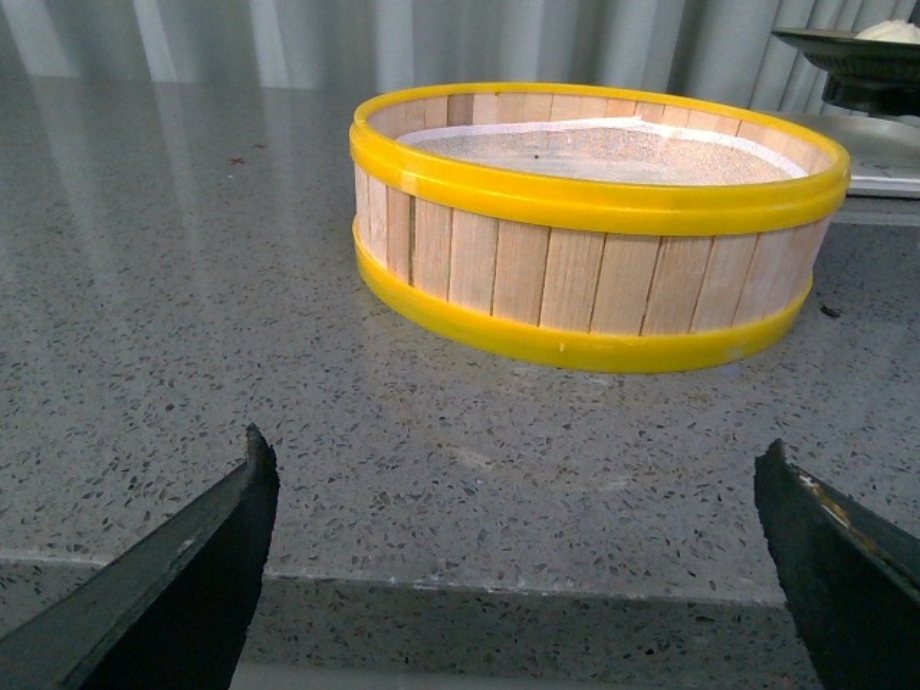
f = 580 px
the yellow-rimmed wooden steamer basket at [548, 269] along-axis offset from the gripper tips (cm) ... 10.6
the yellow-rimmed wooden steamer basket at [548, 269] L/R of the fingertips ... right
